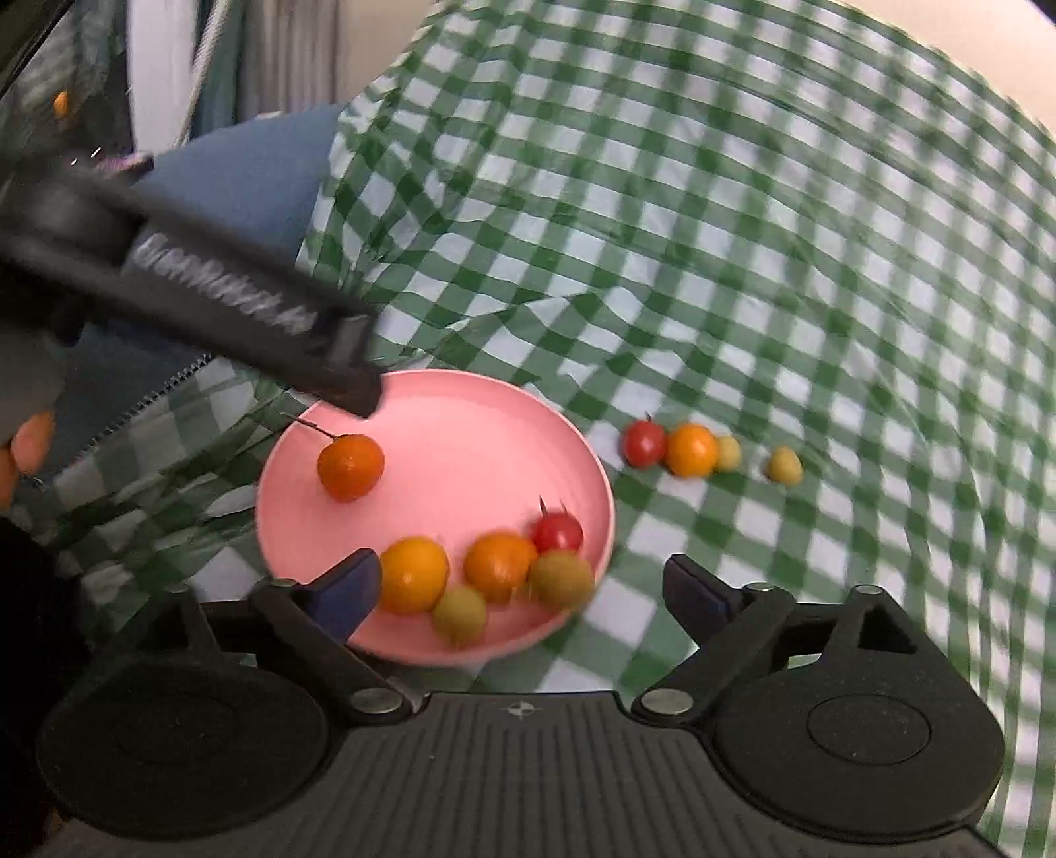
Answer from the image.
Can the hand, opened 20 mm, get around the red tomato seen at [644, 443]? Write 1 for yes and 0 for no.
0

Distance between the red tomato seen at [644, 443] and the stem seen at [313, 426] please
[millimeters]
217 mm

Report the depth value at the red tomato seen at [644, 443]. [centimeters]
33.4 cm

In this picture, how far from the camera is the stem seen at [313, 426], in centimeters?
28.0 cm

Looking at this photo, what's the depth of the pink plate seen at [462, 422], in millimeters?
325 mm

